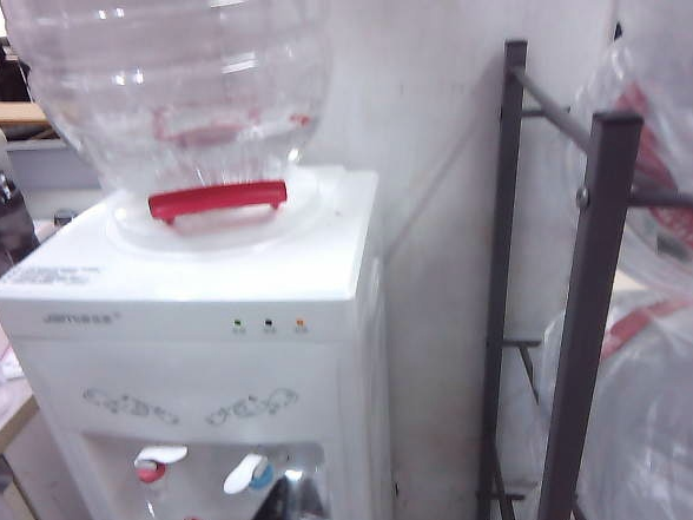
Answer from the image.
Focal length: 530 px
Camera view: the dispenser at column 193, row 296 left or right of the gripper?
(1) right (2) left
2

distance from camera to the dispenser at column 193, row 296?
(1) 79 centimeters (2) 154 centimeters (3) 40 centimeters
3

